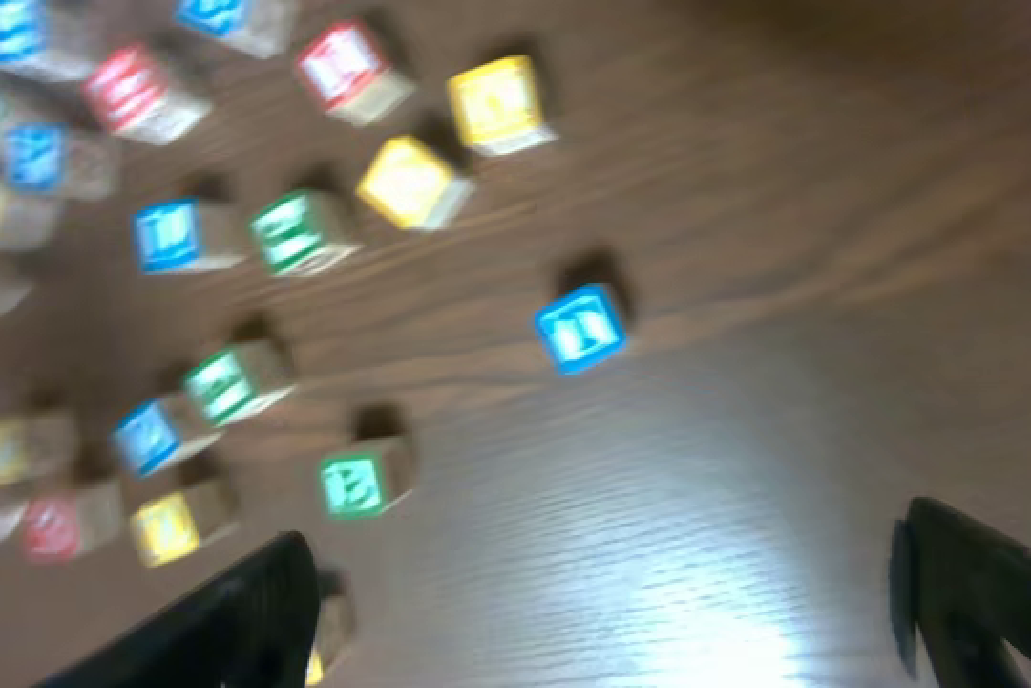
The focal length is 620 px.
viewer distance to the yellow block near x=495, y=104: 10 inches
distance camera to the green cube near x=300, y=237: 11 inches
